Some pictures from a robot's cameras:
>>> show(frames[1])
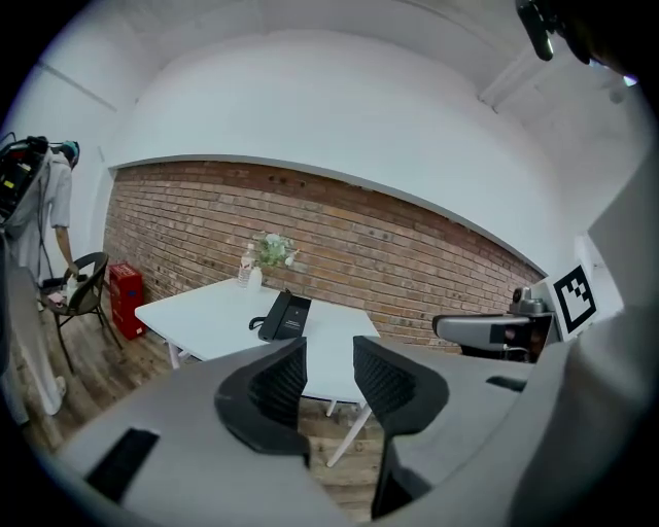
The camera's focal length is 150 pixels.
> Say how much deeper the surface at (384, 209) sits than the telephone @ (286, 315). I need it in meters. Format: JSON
{"estimate_m": 0.390}
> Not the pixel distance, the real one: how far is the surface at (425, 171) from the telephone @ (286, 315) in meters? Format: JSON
{"estimate_m": 0.972}
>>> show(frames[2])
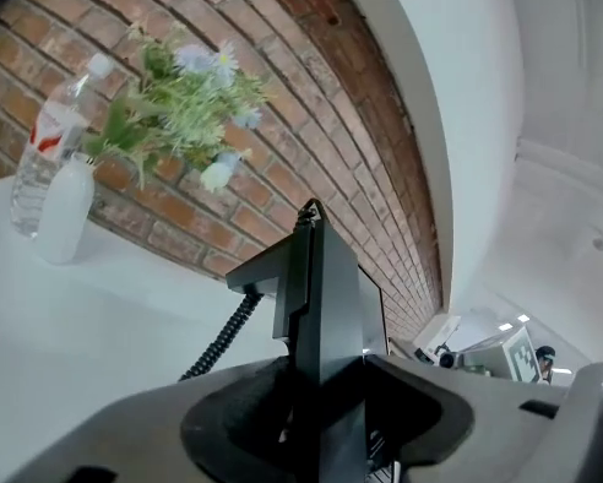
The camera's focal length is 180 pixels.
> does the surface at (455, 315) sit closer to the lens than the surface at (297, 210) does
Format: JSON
{"estimate": false}
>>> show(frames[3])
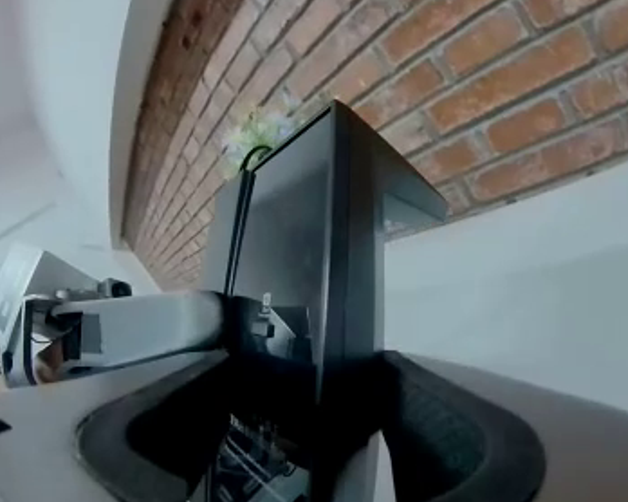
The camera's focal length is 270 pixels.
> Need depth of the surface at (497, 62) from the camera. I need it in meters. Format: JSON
{"estimate_m": 0.258}
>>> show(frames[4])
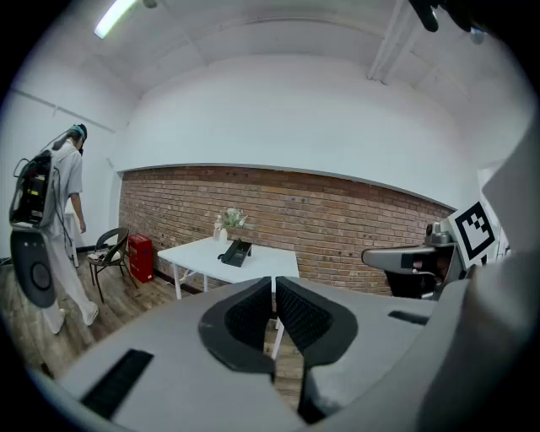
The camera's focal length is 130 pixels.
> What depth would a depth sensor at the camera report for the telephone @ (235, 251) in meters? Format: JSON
{"estimate_m": 0.730}
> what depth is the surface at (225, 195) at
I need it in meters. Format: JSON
{"estimate_m": 1.179}
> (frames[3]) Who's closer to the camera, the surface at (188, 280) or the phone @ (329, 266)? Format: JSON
{"estimate": "phone @ (329, 266)"}
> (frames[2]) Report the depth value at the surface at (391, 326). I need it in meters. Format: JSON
{"estimate_m": 1.227}
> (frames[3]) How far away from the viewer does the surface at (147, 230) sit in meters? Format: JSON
{"estimate_m": 1.573}
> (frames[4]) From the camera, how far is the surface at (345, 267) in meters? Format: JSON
{"estimate_m": 1.017}
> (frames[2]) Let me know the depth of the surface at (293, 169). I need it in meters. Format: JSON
{"estimate_m": 0.418}
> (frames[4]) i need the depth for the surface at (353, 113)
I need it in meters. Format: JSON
{"estimate_m": 0.865}
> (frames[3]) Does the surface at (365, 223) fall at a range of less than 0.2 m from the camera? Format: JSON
{"estimate": true}
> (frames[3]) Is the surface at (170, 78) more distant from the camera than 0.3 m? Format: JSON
{"estimate": true}
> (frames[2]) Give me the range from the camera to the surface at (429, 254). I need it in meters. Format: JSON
{"estimate_m": 1.003}
